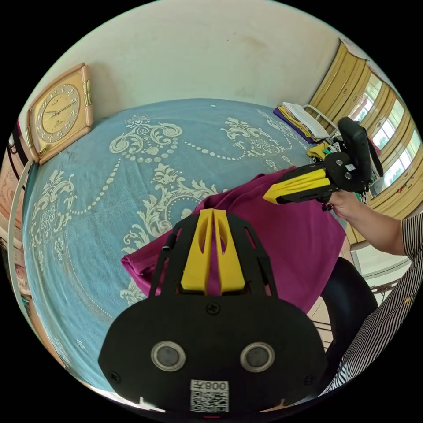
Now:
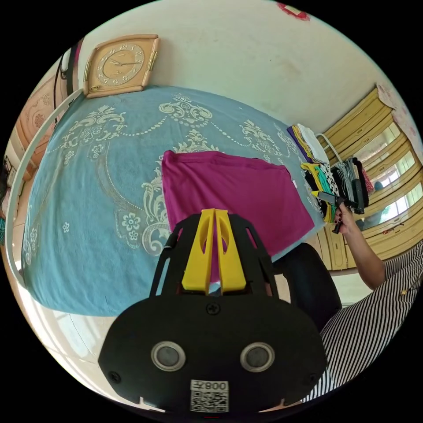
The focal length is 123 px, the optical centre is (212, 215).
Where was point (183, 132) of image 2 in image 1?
[146, 176]
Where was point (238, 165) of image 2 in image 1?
[241, 202]
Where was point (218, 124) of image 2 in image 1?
[193, 141]
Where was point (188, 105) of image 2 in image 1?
[147, 128]
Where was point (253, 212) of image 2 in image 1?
[280, 270]
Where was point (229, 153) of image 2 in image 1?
[222, 182]
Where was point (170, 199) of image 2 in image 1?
hidden
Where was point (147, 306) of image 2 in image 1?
on the gripper
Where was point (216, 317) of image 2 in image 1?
on the gripper
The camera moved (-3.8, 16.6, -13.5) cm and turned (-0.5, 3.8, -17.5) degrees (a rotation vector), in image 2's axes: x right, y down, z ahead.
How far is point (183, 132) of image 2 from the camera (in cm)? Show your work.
In image 1: (146, 176)
Lens distortion: too large to triangulate
Estimated depth: about 40.4 cm
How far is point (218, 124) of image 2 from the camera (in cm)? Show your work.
In image 1: (193, 141)
Lens distortion: too large to triangulate
Estimated depth: about 50.1 cm
